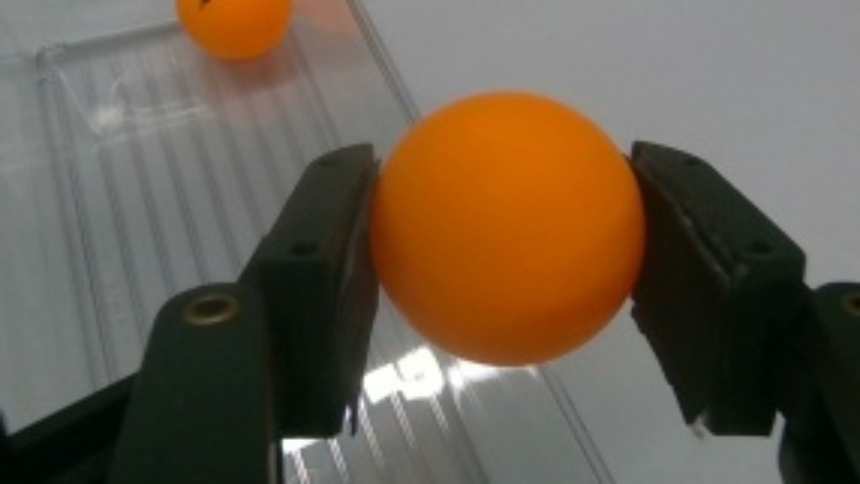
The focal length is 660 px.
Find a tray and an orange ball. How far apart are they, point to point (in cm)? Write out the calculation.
Tray: pixel (127, 148), depth ≈ 22.3 cm
Orange ball: pixel (506, 229), depth ≈ 7.5 cm
Offset across the image ≈ 11.5 cm
Depth offset = 22.3 - 7.5 = 14.8 cm
Distance = √(offset across the image² + depth offset²) = √(11.5² + 14.8²) = 18.7 cm
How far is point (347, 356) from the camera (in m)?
0.077
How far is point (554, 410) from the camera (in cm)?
19.6
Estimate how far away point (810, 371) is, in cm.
6.5
